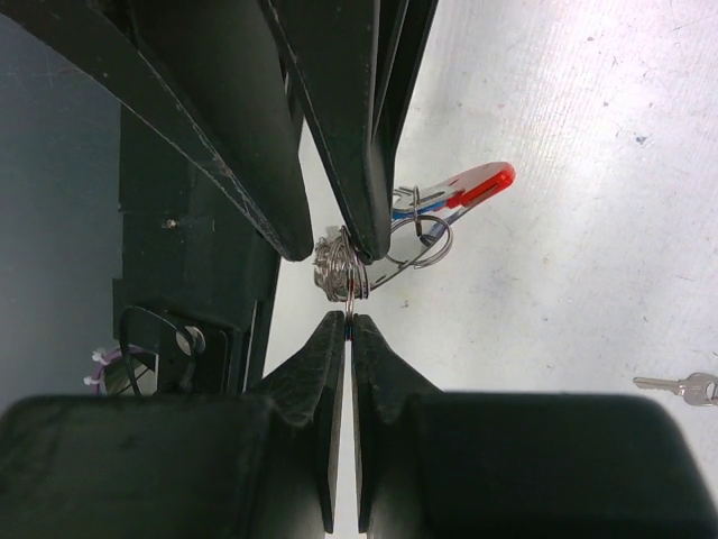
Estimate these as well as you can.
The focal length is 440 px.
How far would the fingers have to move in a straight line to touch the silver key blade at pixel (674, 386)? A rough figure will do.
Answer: About 283 mm
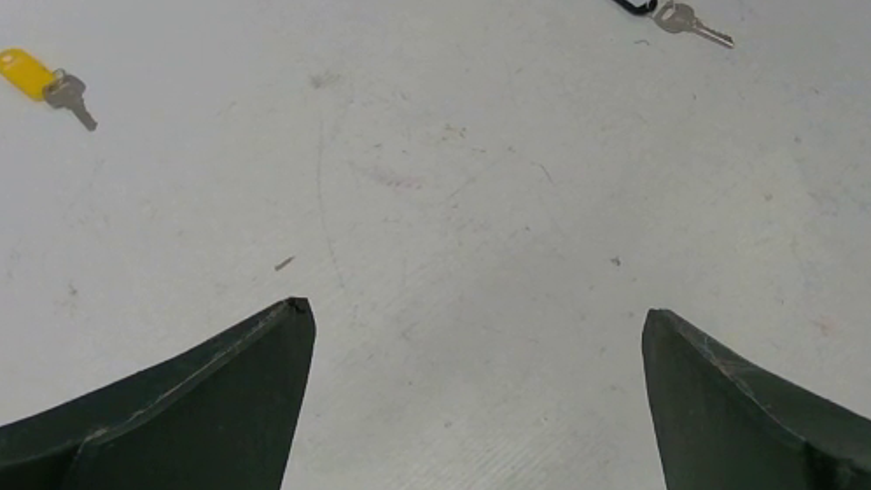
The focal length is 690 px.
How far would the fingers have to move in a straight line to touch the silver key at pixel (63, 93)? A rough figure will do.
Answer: About 436 mm
